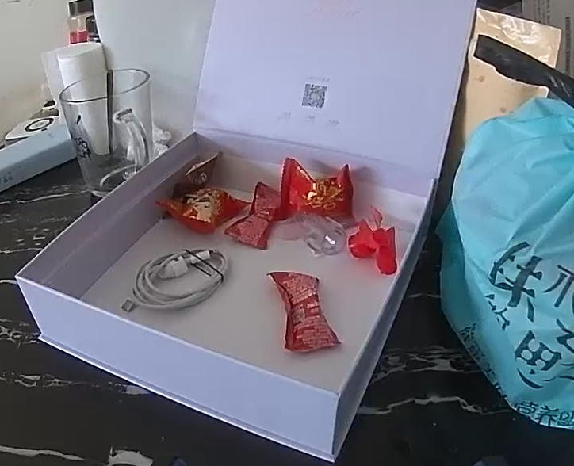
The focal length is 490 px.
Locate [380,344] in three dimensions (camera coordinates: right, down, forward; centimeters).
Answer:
(5.6, 6.6, 28.3)

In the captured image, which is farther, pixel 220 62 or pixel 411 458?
pixel 220 62

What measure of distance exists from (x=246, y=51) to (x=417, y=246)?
0.227 m

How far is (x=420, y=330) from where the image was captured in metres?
0.319

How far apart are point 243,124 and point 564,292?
0.308m

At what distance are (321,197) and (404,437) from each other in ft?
0.651

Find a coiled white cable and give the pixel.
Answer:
(180, 276)

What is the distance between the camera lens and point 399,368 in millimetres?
293

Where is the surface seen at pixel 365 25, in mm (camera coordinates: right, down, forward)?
(60, -172, 371)

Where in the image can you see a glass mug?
(105, 124)

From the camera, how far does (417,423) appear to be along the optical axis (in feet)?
0.852

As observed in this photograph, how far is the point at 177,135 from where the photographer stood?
0.495m

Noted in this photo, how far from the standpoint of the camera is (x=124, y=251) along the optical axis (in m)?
0.387

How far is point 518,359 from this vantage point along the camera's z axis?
0.225m

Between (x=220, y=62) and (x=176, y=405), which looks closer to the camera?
(x=176, y=405)

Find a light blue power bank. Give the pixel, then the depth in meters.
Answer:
[13,173], 0.501 meters

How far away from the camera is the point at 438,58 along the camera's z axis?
0.355 meters

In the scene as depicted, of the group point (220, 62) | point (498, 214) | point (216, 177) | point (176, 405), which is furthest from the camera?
point (216, 177)

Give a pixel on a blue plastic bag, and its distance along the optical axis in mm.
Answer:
(568,276), 195 mm

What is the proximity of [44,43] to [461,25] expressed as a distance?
1.971ft

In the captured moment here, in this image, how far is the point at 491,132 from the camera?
0.861 ft

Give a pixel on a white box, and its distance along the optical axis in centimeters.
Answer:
(171, 375), 26.1 centimeters
